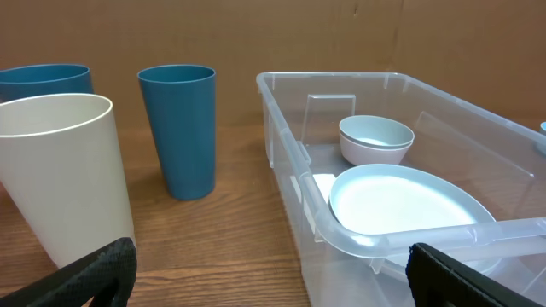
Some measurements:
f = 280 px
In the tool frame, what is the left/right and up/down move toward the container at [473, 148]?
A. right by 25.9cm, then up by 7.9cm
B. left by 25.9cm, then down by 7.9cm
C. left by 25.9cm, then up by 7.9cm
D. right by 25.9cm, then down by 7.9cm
D.
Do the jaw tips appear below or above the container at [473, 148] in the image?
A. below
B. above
A.
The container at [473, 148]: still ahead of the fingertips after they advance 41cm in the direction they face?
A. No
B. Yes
A.
